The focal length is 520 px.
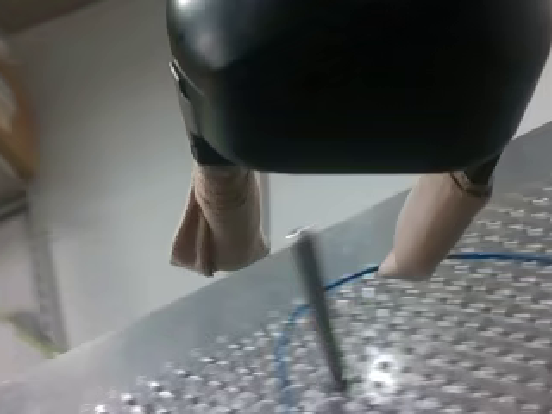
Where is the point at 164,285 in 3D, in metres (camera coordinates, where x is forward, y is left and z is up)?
(1.267, 0.266, -0.189)

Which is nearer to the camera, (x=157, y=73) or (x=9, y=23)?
(x=157, y=73)

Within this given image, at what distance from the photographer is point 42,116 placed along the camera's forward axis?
69.86 inches

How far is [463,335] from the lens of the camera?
1.101 feet

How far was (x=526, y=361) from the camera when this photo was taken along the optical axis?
1.039 feet

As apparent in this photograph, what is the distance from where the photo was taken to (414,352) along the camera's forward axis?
33.6 centimetres

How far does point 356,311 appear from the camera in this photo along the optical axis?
1.188 ft

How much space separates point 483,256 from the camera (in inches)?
14.40

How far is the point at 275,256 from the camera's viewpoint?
40.6 cm

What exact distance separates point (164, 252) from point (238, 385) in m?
1.013

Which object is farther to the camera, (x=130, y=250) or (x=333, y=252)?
(x=130, y=250)

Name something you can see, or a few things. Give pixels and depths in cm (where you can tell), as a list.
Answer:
- thin post (318,318): 26.4 cm
- cable (533,257)

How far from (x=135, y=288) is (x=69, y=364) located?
91.8 centimetres

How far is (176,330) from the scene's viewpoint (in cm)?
38.4

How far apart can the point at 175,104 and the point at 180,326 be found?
1386mm

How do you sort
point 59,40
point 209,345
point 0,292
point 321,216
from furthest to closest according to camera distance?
point 59,40 > point 0,292 > point 321,216 > point 209,345

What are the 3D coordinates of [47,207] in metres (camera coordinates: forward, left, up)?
(1.501, 0.636, -0.003)

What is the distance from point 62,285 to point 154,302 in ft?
0.849
